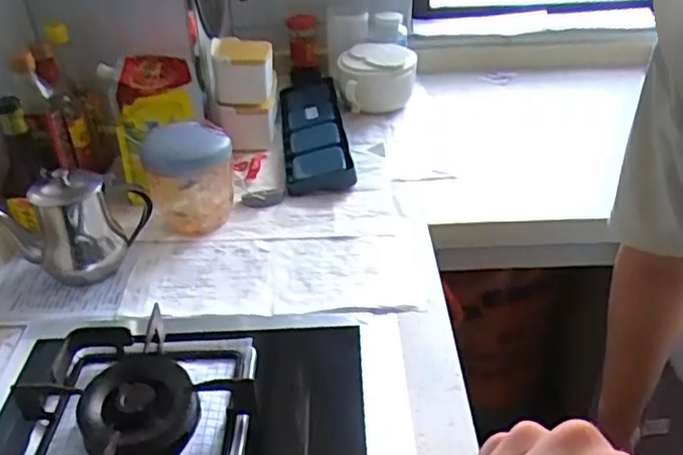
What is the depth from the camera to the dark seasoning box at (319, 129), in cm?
114.2
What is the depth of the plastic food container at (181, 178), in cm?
92.0
